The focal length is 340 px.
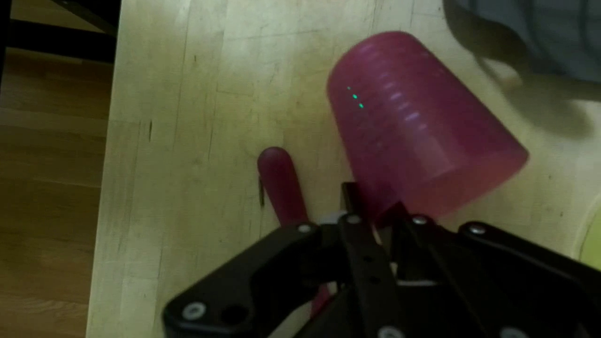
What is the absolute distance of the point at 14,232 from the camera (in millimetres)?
1151

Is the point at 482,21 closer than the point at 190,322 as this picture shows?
No

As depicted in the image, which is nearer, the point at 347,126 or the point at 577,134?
the point at 347,126

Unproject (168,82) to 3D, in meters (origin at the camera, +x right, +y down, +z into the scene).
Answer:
(-0.086, -0.056, 0.220)

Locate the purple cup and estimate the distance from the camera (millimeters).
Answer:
(412,117), 143 millimeters

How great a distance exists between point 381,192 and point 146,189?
0.15 m

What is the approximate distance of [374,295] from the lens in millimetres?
82

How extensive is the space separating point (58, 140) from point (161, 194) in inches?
45.41

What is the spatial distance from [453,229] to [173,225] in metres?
0.18

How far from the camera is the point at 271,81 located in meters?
0.22

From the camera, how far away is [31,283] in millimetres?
1160

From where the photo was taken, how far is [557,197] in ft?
0.72

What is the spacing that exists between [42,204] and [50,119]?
284 millimetres

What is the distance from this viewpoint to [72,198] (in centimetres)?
113.8

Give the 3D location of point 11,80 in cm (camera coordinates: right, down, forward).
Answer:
(-94.2, -29.3, 111.6)

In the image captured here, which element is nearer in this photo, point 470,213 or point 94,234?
point 470,213

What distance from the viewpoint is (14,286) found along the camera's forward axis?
3.815ft

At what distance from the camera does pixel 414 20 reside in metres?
0.22
